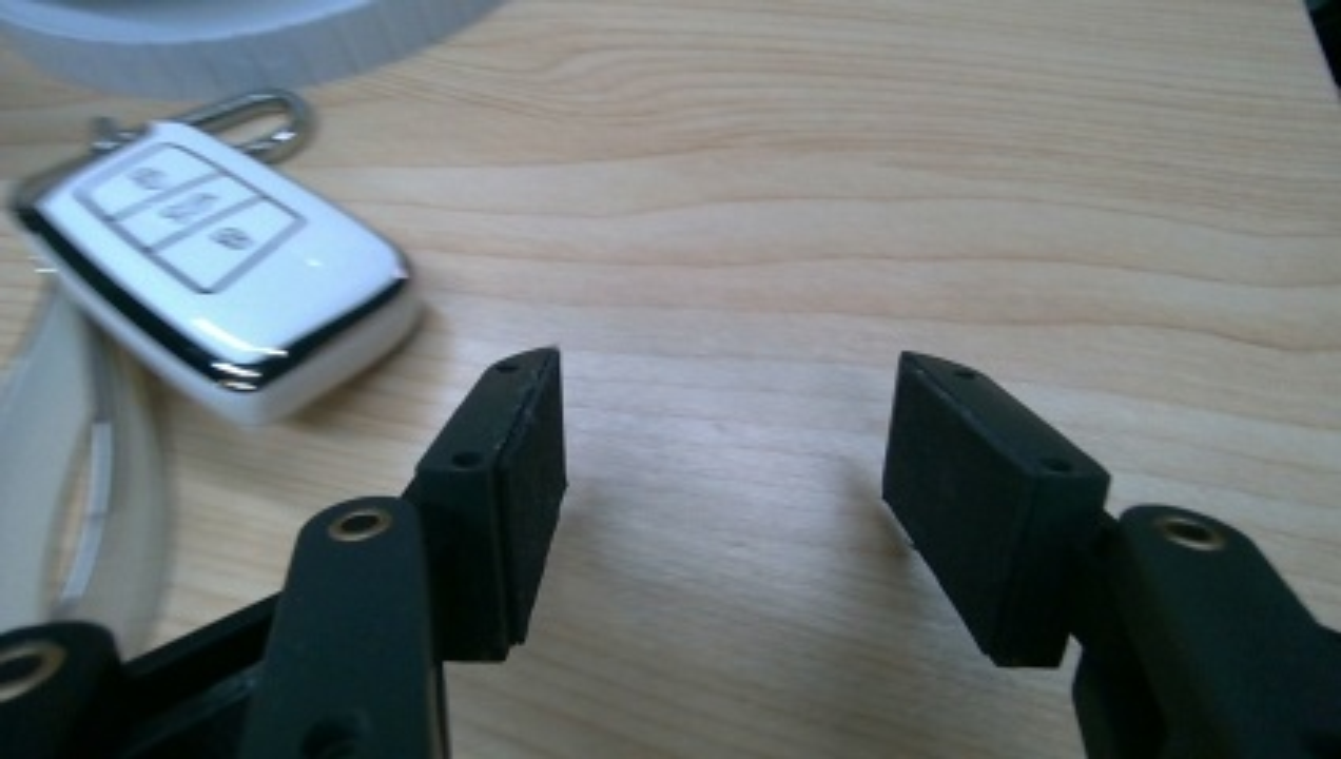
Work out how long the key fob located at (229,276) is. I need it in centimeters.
Approx. 6.2 cm.
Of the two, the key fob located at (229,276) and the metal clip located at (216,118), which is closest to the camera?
The key fob.
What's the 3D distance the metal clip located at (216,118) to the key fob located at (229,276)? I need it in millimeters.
Approx. 76 mm.
